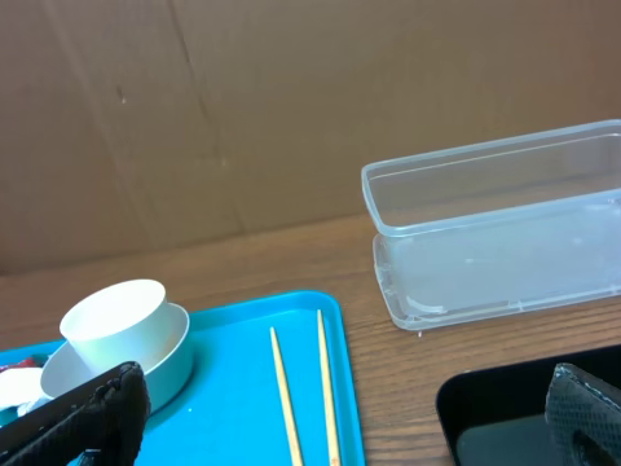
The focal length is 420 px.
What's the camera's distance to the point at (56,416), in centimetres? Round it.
7 cm
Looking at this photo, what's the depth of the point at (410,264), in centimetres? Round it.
35 cm
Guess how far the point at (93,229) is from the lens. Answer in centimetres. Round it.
66 cm
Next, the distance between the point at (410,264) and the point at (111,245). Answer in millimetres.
508 mm
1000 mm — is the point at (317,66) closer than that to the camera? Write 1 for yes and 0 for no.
1
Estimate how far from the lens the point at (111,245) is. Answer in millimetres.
676 mm
